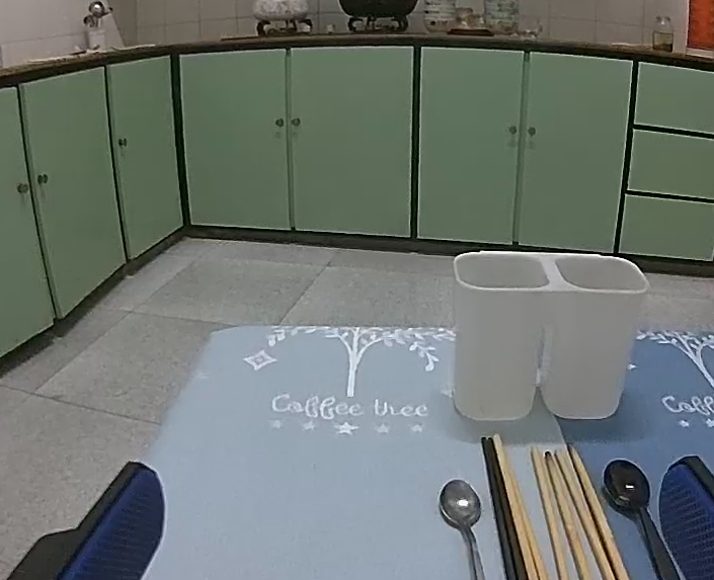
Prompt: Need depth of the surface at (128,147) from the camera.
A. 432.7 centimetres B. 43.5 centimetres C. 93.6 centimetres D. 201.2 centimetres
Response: D

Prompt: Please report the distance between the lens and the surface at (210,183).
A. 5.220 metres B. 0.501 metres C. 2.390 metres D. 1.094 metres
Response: C

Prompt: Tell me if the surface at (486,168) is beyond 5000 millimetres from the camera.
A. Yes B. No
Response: B

